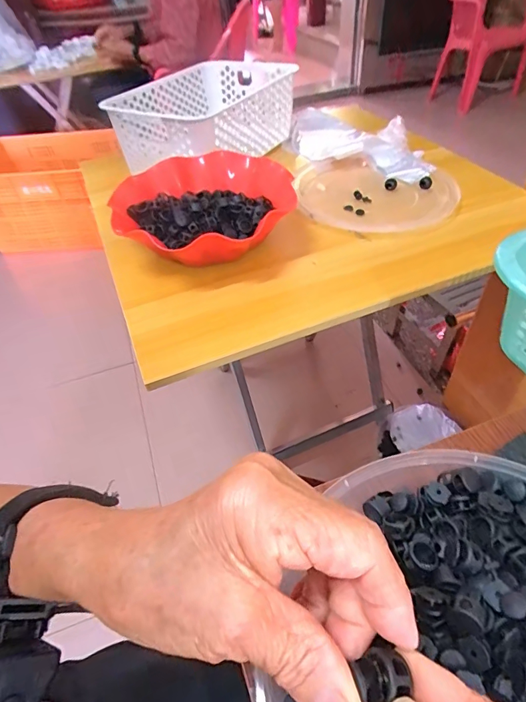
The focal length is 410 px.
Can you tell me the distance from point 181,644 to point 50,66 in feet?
7.27

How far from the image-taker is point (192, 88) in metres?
0.82

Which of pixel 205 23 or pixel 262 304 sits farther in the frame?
pixel 205 23

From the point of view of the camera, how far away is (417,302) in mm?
1240

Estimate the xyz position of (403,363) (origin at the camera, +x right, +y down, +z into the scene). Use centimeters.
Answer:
(37.9, 3.5, 111.2)

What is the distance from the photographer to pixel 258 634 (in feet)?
0.43

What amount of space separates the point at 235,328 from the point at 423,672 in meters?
0.34

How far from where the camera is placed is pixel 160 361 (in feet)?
1.33

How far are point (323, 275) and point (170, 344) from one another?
7.83 inches

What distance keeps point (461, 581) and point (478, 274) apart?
0.37 meters

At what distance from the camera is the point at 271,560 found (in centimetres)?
12.9

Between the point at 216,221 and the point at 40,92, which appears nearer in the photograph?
the point at 216,221

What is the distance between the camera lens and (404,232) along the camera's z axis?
54.7 cm

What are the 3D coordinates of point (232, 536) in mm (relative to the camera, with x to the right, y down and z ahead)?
(-10, 59, 131)

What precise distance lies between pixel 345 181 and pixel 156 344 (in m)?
0.42

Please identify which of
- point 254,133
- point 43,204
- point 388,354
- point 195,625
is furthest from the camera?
point 43,204

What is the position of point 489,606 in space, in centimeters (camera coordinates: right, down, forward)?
(11.5, 12.9, 20.9)

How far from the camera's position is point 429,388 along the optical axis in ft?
3.44

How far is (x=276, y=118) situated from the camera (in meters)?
0.76

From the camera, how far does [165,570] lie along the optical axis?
0.452 feet

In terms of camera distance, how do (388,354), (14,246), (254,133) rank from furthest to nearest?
(14,246) > (388,354) > (254,133)

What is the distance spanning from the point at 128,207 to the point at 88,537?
0.44 metres

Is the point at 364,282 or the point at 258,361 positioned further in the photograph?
the point at 258,361
